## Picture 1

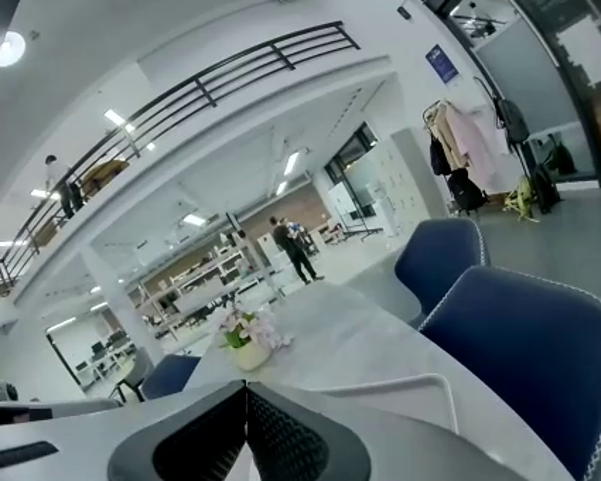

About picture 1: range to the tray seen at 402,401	0.25 m
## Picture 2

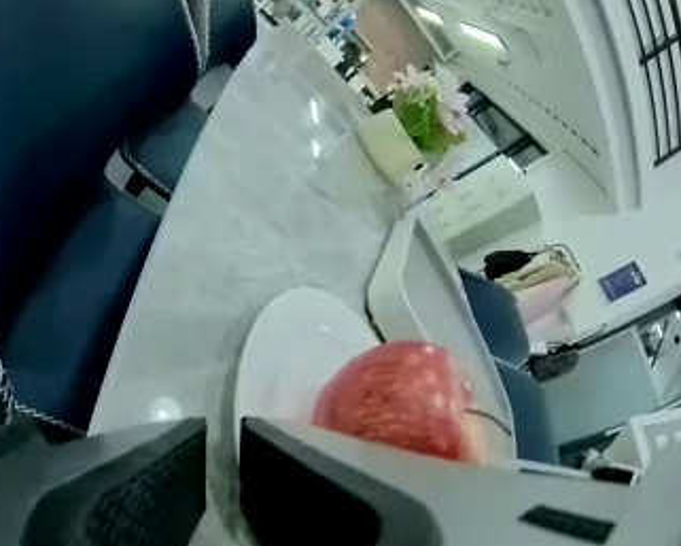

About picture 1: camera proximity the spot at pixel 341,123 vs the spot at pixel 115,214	the spot at pixel 115,214
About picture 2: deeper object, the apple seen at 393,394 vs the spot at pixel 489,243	the spot at pixel 489,243
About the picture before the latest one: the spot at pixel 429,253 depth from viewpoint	0.73 m
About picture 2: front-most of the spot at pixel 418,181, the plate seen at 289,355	the plate seen at 289,355
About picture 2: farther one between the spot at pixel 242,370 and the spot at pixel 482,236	the spot at pixel 482,236
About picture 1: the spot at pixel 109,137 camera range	2.28 m
